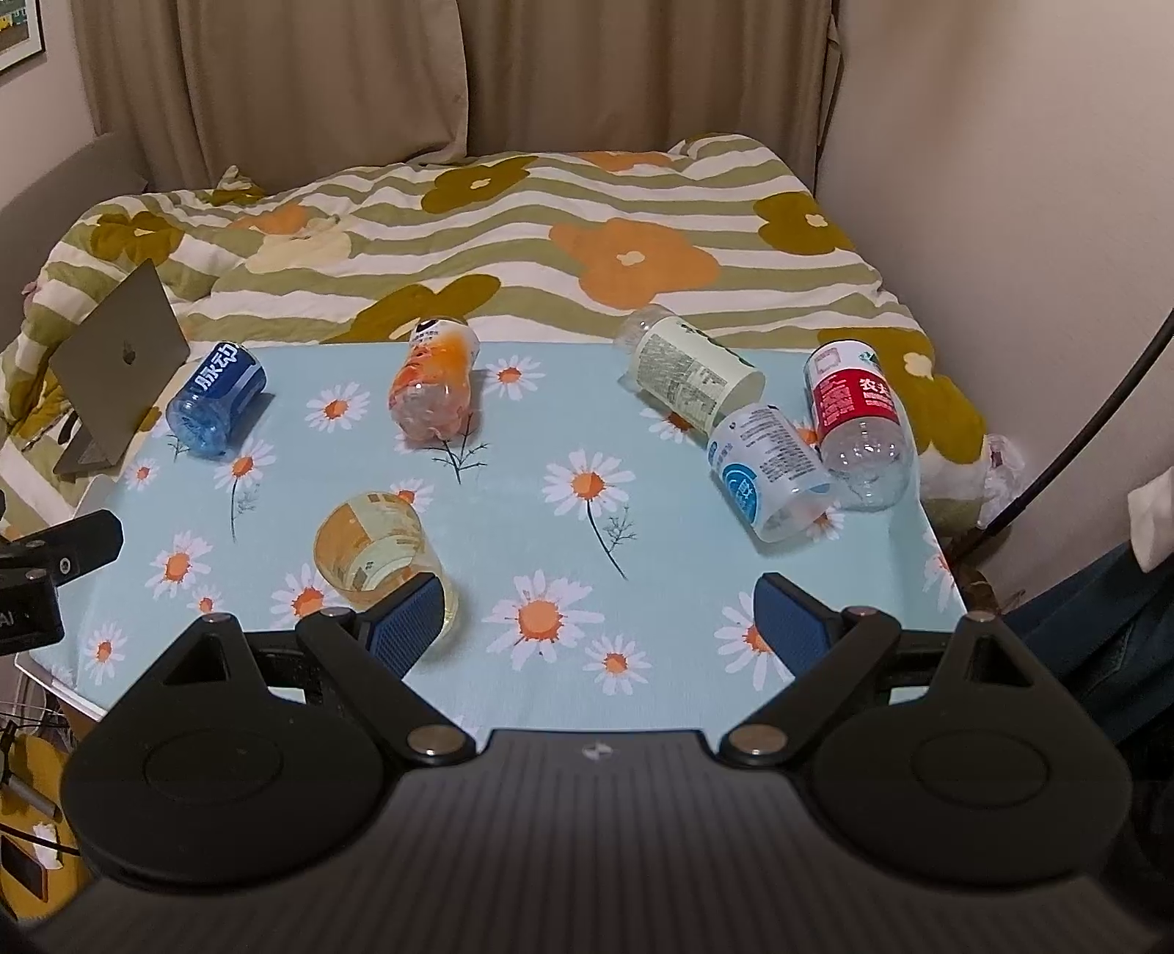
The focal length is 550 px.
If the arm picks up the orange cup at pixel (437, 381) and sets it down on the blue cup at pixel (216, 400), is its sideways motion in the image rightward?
no

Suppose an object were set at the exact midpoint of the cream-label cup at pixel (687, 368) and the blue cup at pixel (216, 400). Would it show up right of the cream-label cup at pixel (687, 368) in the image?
no

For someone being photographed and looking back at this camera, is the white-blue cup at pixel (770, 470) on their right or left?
left

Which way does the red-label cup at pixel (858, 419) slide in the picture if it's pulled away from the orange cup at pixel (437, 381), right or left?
right

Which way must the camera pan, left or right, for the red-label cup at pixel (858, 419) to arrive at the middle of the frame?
right

